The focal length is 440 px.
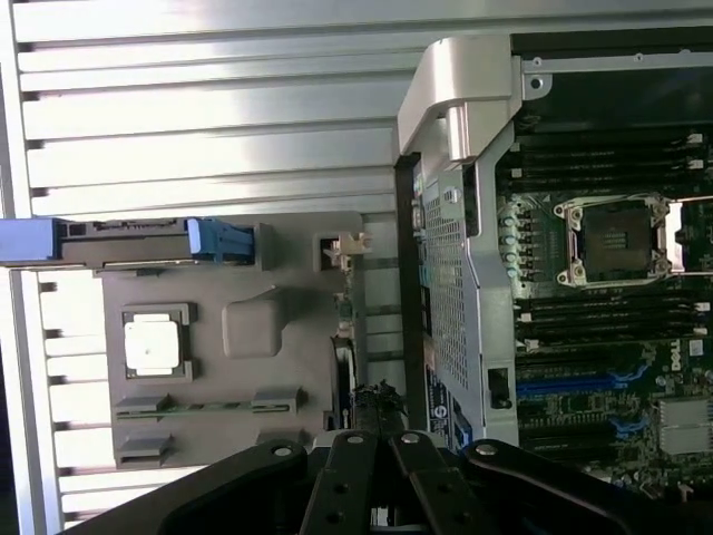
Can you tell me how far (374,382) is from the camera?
1.243 feet

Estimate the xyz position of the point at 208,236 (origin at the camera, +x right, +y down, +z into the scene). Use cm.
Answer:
(-7.2, -1.8, 21.6)

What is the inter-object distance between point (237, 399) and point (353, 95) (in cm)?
27.4

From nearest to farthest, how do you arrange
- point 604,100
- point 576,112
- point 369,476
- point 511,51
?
point 369,476, point 511,51, point 604,100, point 576,112

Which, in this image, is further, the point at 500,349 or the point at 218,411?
the point at 218,411

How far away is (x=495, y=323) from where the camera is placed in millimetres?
208

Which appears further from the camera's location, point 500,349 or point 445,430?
point 445,430

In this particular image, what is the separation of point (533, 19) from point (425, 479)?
404mm

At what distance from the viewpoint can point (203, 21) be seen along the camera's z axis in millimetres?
363

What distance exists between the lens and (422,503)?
7.9 cm

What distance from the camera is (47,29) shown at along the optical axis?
0.362m

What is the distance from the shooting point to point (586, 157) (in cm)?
35.5

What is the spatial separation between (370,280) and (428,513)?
11.85 inches

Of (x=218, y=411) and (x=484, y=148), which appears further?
(x=218, y=411)

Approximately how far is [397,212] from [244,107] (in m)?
0.155

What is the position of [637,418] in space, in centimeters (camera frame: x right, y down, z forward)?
(23.8, 12.3, 36.7)

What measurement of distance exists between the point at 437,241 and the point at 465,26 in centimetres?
20.7

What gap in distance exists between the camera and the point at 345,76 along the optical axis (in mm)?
366

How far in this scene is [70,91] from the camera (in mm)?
364

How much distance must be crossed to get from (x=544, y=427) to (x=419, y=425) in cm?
10.5

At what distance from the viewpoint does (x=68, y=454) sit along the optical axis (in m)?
0.374

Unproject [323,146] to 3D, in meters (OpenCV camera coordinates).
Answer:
(-0.027, -0.106, 0.369)

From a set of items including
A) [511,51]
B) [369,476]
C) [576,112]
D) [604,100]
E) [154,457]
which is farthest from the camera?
[154,457]
